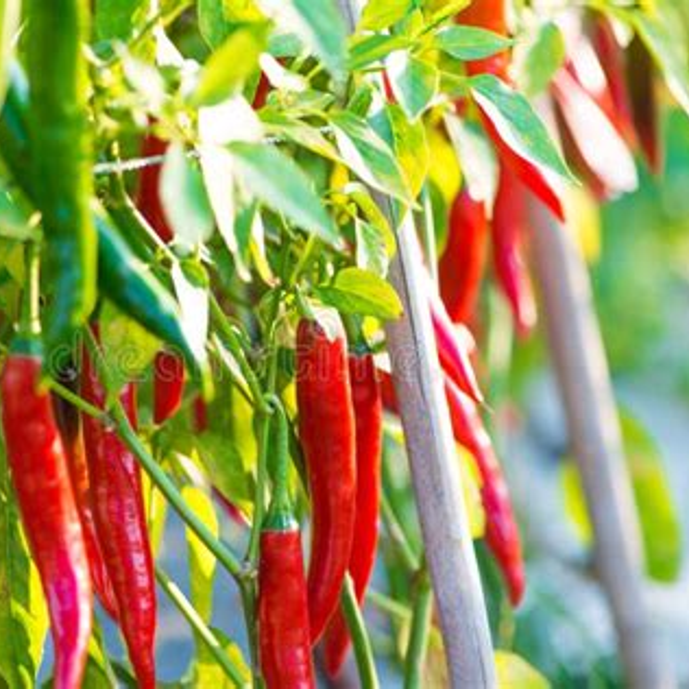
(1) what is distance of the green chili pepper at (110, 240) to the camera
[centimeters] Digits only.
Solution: 82.7
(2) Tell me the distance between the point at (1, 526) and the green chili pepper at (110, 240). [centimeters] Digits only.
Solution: 17.0
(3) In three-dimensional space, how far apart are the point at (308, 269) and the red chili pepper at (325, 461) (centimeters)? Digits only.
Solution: 6.6
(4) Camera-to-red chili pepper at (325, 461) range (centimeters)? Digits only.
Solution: 95.4
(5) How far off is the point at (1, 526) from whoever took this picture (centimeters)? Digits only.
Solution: 96.1
